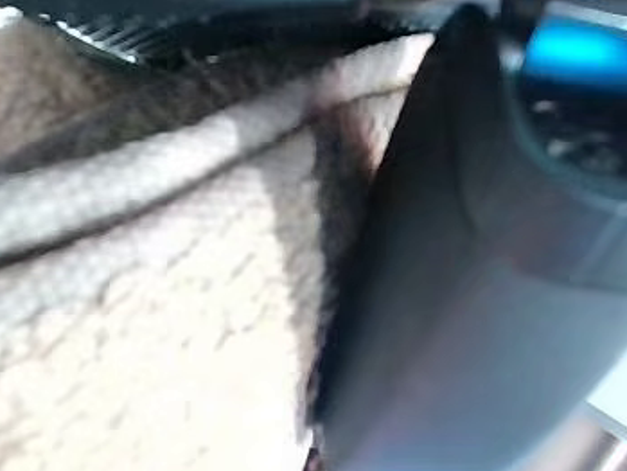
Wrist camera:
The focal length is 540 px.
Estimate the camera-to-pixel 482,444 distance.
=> 70 millimetres
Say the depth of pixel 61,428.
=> 62 millimetres
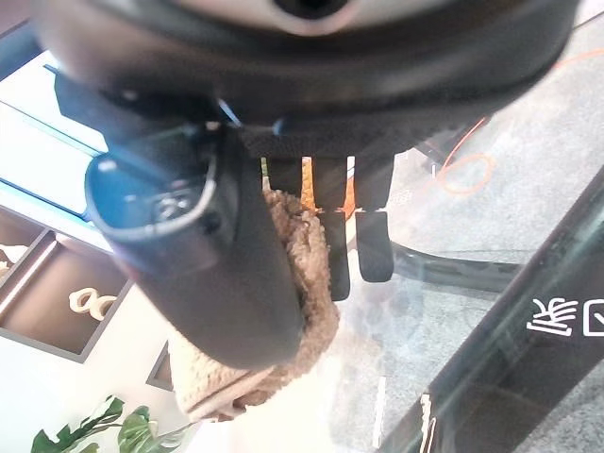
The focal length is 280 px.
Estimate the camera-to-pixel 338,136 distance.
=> 65 millimetres
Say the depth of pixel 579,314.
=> 151 millimetres
